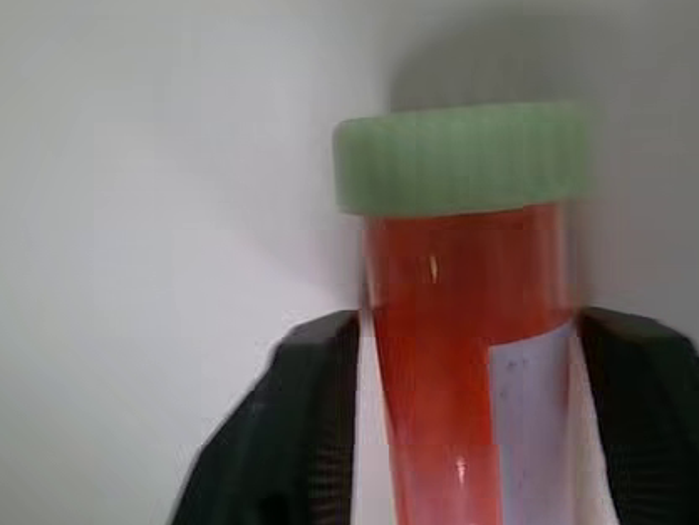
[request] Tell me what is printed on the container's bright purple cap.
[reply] The cap is pale green rather than purple, and no printing is visible on it.
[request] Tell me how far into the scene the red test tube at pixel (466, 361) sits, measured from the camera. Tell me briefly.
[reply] Close to 0.094 m.
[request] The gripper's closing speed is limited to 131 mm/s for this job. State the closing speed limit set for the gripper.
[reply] The gripper's closing speed limit is 131 mm/s.
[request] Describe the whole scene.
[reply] A translucent red-orange container with a ribbed pale green cap sits between two dark gripper fingers. A whitish label is stuck on its side. The background is a plain, light grey-white surface with a soft shadow near the cap.
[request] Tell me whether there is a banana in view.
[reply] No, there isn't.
